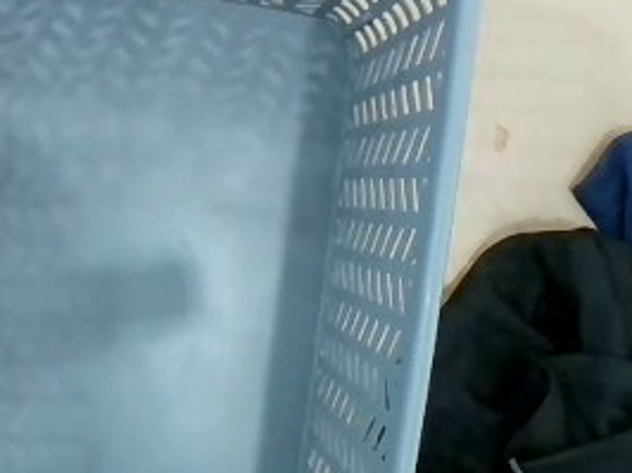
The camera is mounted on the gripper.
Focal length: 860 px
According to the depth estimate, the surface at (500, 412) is 38.6 centimeters from the camera.
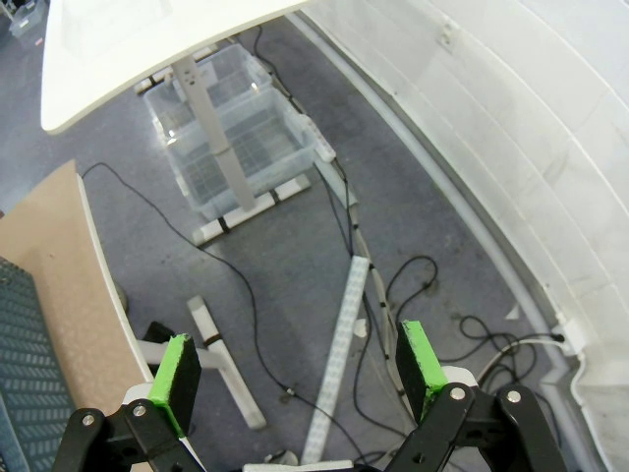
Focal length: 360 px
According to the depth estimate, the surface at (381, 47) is 129.5 centimeters from the camera.
